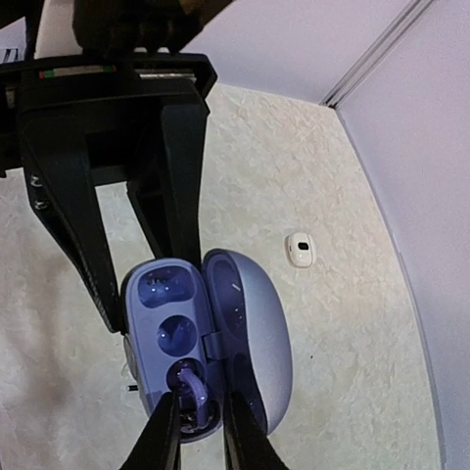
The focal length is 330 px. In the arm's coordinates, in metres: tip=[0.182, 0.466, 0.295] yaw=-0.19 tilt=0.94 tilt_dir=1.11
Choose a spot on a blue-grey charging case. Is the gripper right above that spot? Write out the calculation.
Blue-grey charging case: at (213, 323)
Going straight down, the gripper lands at: (199, 405)
Offset right in the image ≈ 0.005 m
Offset up in the image ≈ 0.026 m
Image right, in the arm's axes = (cos(yaw), sin(yaw)) = (cos(-0.19), sin(-0.19)) = (0.982, -0.189)
Image up, in the arm's axes = (-sin(yaw), cos(yaw)) = (0.189, 0.982)
Move = offset right * image right + offset up * image up = 0.005 * (0.982, -0.189) + 0.026 * (0.189, 0.982) = (0.010, 0.025) m
New position = tip + move = (0.182, 0.466) + (0.010, 0.025) = (0.192, 0.491) m
Length of the move = sqrt(0.010^2 + 0.025^2) = 0.027 m
Lined up (within 0.02 m)? 0.027 >= 0.02, so no
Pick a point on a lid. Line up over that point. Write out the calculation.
Lid: at (249, 317)
Going straight down, the gripper lands at: (199, 405)
Offset right in the image ≈ 0.007 m
Offset up in the image ≈ 0.025 m
Image right, in the arm's axes = (cos(yaw), sin(yaw)) = (cos(-0.19), sin(-0.19)) = (0.982, -0.189)
Image up, in the arm's axes = (-sin(yaw), cos(yaw)) = (0.189, 0.982)
Move = offset right * image right + offset up * image up = 0.007 * (0.982, -0.189) + 0.025 * (0.189, 0.982) = (0.012, 0.023) m
New position = tip + move = (0.182, 0.466) + (0.012, 0.023) = (0.194, 0.489) m
Length of the move = sqrt(0.012^2 + 0.023^2) = 0.026 m
Already lined up (within 0.02 m)? 0.026 >= 0.02, so no
